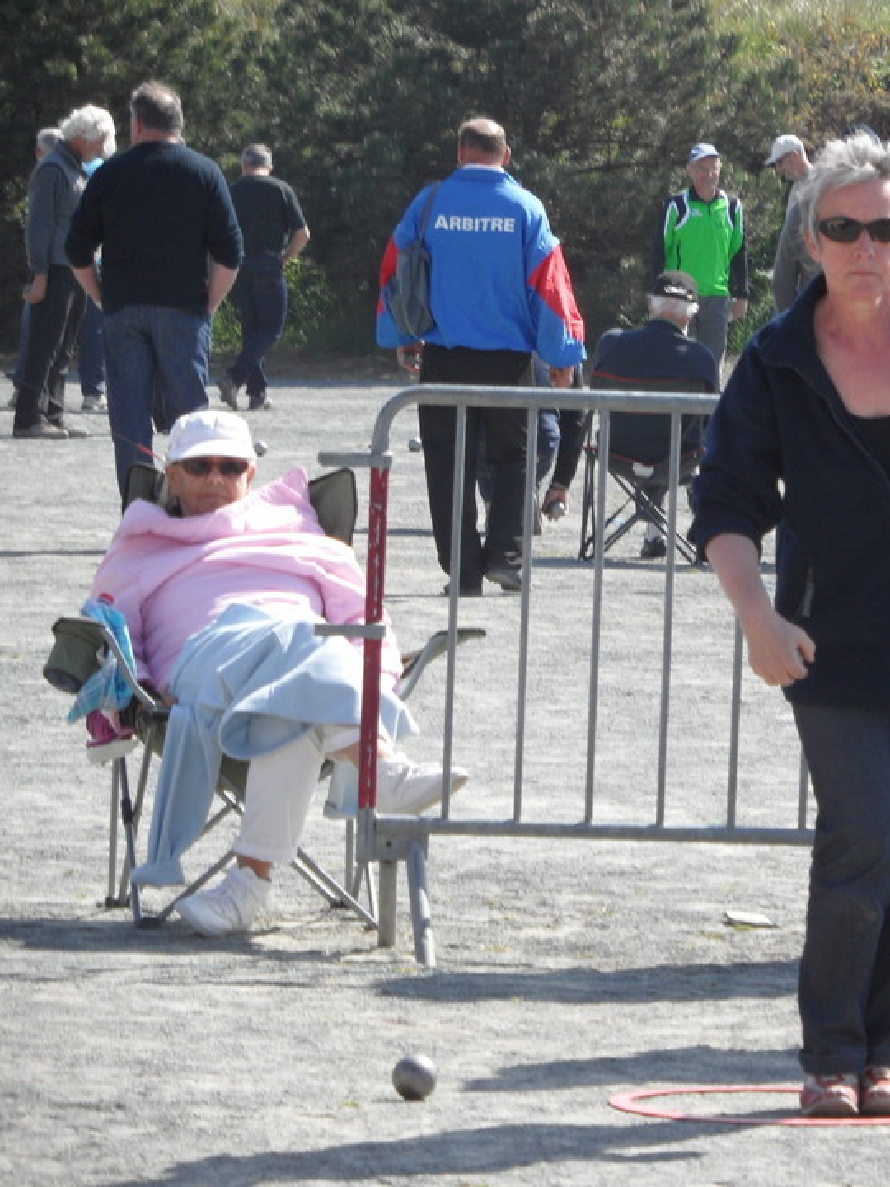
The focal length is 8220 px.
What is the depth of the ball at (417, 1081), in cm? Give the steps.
Endpoints: (414, 1054), (414, 1102)
True span ≈ 7.8 cm
Span in pixels = 1102 - 1054 = 48 px
Depth = focal length × true span / span in pixels = 8220 × 7.8 / 48 = 1335.8 cm
